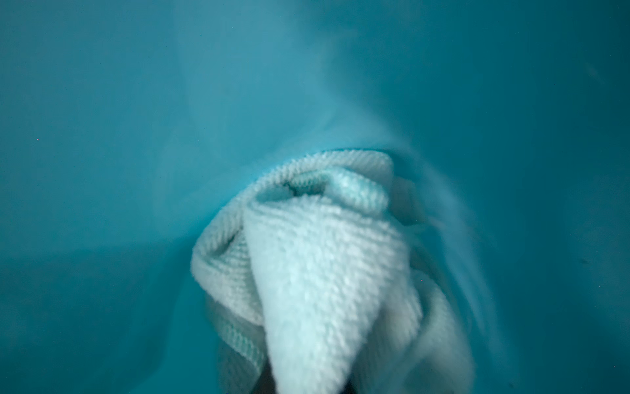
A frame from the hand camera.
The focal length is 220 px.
Operator: In this picture, how far from the camera is pixel column 266, row 72 in centimetres? Roughly is fine.
Robot: 6
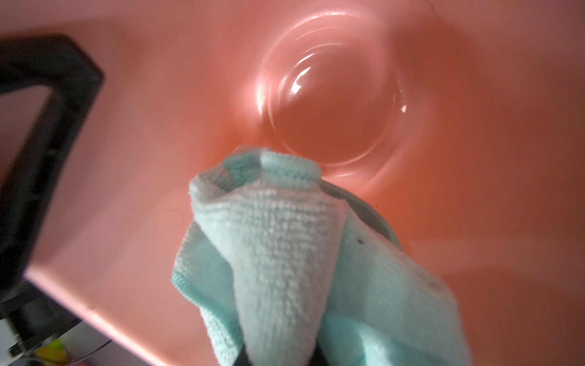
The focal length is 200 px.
Operator: In this picture, how far from the camera is pixel column 68, row 60 in centimetres? Roughly is fine.
Robot: 6
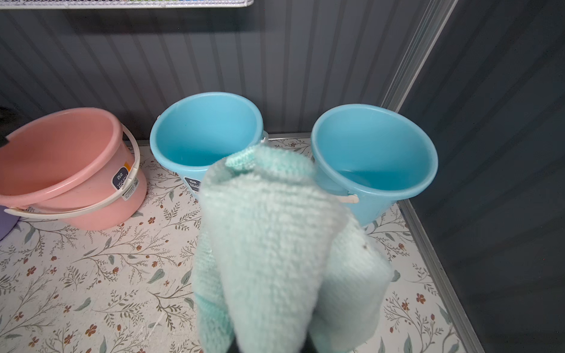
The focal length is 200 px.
Operator: In this picture, how far from the camera is the cloth at column 269, row 234 in centimetres? Roughly is fine.
Robot: 6
